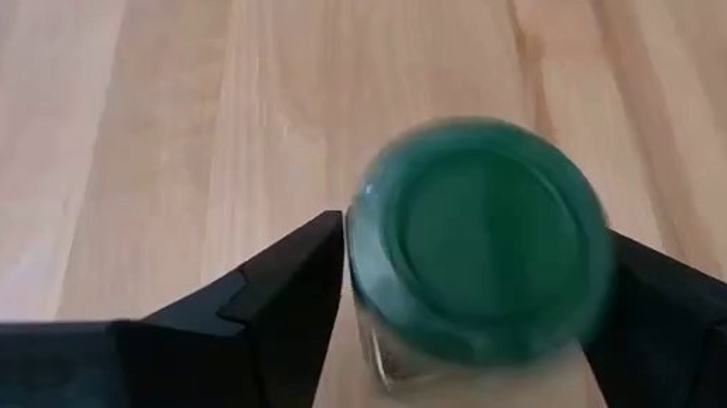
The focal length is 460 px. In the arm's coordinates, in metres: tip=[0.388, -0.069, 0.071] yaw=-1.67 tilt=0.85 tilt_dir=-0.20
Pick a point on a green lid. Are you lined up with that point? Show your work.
Green lid: pixel (479, 252)
Going straight down, the gripper lands at: (446, 238)
Offset right in the image ≈ -0.003 m
Offset up in the image ≈ -0.014 m
Image right, in the arm's axes = (cos(yaw), sin(yaw)) = (cos(-1.67), sin(-1.67)) = (-0.099, -0.995)
Image up, in the arm's axes = (-sin(yaw), cos(yaw)) = (0.995, -0.099)
Move = offset right · image right + offset up · image up = -0.003 · (-0.099, -0.995) + (-0.014) · (0.995, -0.099) = (-0.014, 0.004) m
Target = tip + move = (0.388, -0.069) + (-0.014, 0.004) = (0.374, -0.065) m
Length of the move = √((-0.014)² + 0.004²) = 0.015 m
Lined up (within 0.02 m)? 0.015 < 0.02, so yes
